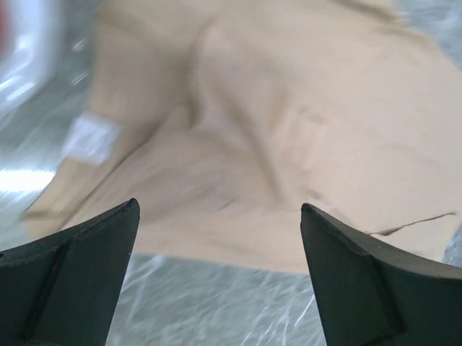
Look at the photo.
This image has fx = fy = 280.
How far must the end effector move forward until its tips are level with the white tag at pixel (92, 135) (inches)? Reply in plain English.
Counting only the direction the gripper points, the white tag at pixel (92, 135) is ahead of the jaw tips by 3.2 in.

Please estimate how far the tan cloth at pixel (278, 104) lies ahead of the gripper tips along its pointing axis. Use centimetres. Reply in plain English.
The approach-axis offset between the TCP and the tan cloth at pixel (278, 104) is 15.2 cm.

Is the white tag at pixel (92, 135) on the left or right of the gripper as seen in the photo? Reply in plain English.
With respect to the fingers, the white tag at pixel (92, 135) is located on the left.

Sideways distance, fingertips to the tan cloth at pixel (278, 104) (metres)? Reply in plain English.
With respect to the gripper tips, the lateral displacement of the tan cloth at pixel (278, 104) is 0.052 m right.

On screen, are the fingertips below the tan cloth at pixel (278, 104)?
Yes.

